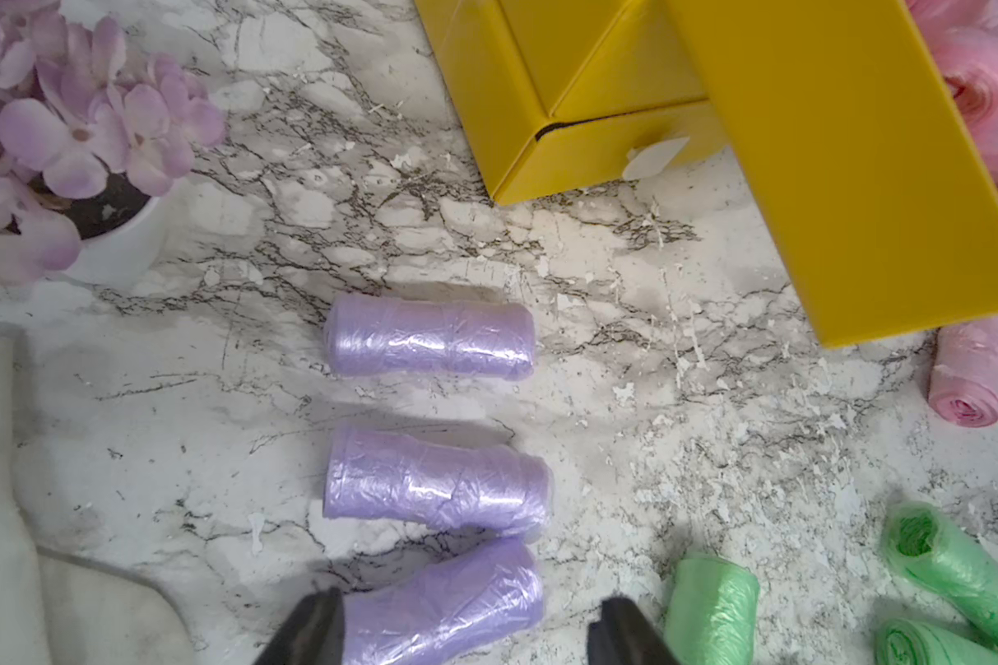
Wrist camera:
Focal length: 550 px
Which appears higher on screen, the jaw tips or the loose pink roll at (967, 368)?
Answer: the loose pink roll at (967, 368)
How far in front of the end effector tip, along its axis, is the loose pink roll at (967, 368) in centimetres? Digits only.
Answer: 25.1
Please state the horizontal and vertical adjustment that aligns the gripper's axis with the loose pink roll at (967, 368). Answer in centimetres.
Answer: right: 34.0, then down: 11.6
